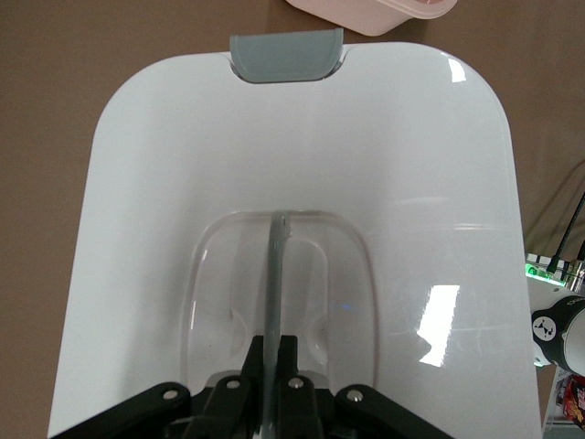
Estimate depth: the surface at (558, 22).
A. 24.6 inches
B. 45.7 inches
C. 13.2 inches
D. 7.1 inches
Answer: A.
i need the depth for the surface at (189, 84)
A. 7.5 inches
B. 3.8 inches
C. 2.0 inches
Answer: A.
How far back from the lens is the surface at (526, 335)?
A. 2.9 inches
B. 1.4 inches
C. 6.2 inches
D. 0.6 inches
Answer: C.
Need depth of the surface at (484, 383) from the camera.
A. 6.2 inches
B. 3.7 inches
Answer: A.
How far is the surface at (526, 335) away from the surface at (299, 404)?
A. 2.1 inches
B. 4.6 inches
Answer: B.
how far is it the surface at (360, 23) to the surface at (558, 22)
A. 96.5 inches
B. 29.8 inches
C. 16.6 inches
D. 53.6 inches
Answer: C.
